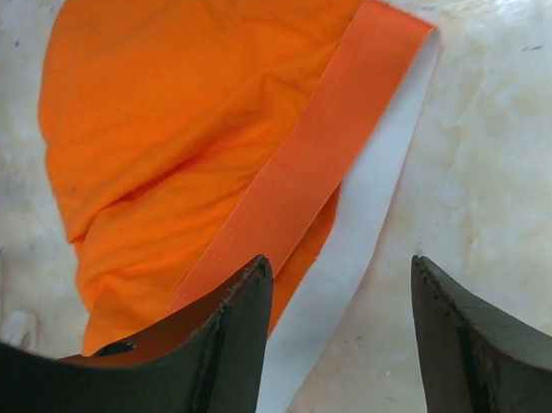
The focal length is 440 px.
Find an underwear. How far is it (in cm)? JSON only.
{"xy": [234, 86], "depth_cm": 19.0}
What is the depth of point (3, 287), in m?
0.288
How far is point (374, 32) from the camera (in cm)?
16.9
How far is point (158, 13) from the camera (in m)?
0.197
